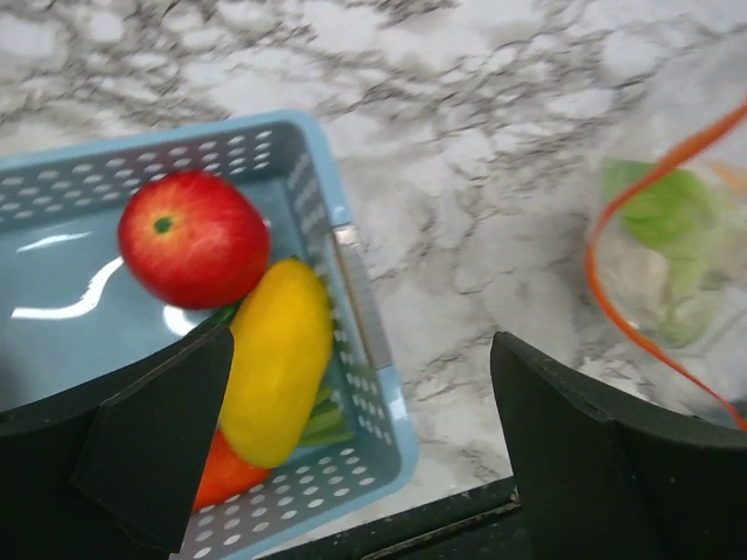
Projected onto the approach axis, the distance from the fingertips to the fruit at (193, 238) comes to 8.1 cm.
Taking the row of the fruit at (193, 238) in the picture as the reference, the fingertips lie below it.
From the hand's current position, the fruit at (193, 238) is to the left.
